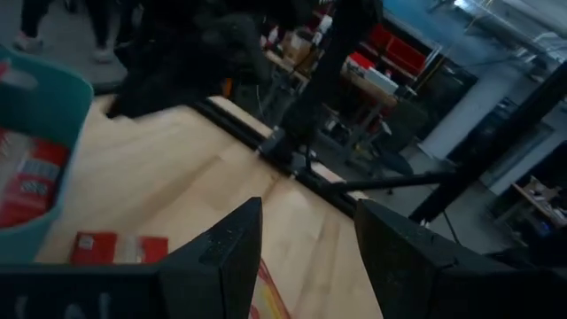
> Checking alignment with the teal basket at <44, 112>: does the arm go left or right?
Left.
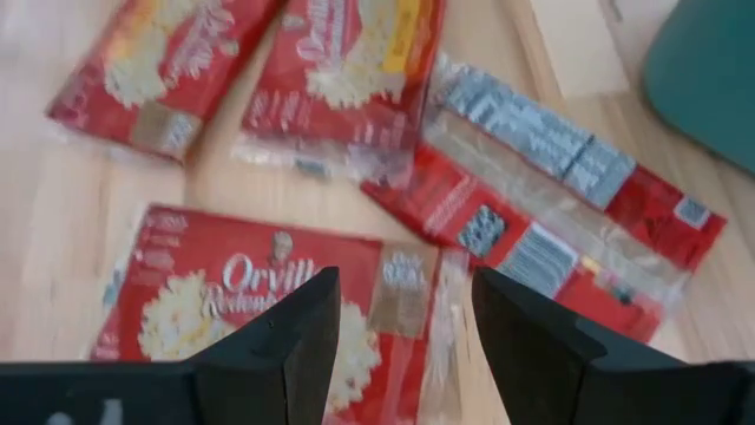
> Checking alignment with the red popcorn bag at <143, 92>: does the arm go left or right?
Left.
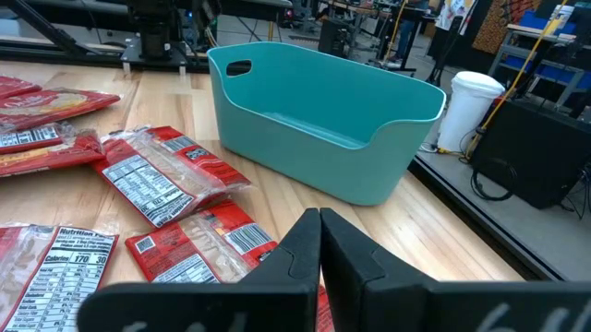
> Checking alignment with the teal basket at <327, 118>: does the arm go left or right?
Right.
